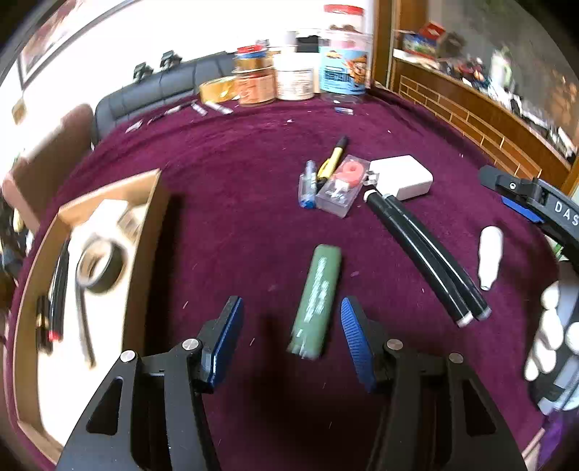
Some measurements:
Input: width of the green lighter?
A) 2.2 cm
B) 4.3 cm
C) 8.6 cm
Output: A) 2.2 cm
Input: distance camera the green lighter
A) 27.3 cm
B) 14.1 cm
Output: B) 14.1 cm
